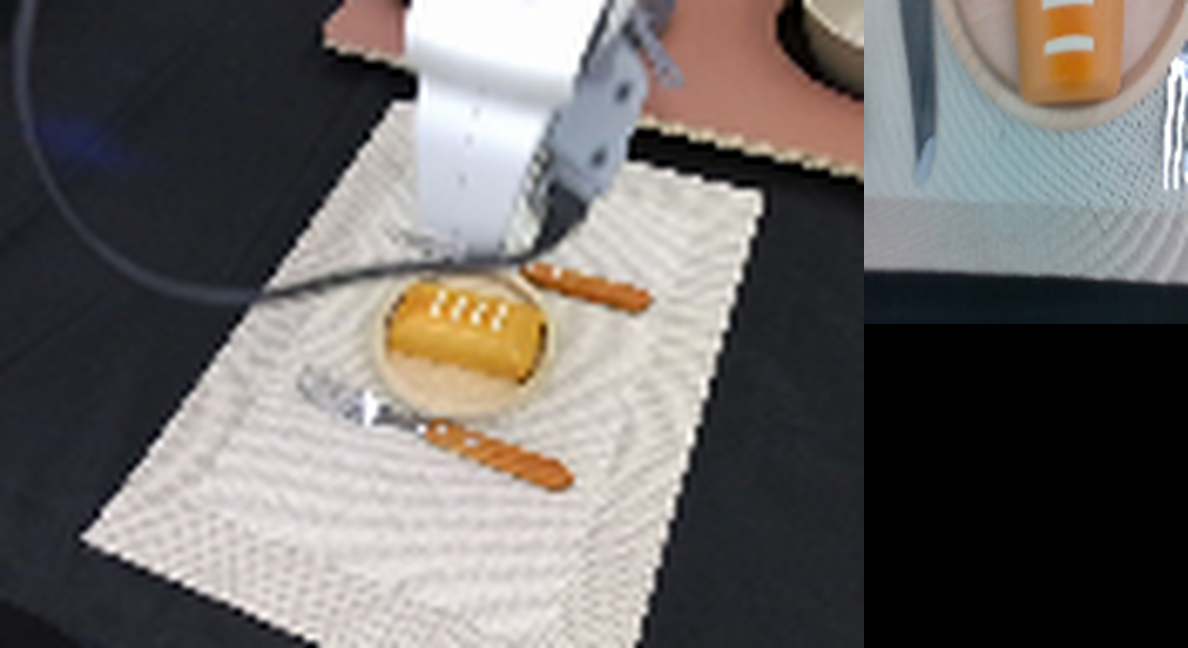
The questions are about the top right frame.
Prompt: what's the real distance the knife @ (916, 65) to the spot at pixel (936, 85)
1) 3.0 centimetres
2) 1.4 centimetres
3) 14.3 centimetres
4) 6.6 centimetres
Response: 2)

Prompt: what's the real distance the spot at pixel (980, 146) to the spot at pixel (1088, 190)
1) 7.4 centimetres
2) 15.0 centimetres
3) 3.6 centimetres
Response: 1)

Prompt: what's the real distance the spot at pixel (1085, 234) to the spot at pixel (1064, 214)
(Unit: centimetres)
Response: 1.9 centimetres

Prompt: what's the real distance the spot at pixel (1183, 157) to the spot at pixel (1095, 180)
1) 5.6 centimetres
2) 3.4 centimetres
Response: 1)

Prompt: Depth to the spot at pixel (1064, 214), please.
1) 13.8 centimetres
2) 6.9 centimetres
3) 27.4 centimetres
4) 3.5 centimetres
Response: 3)

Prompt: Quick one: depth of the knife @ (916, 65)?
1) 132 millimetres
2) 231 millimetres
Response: 2)

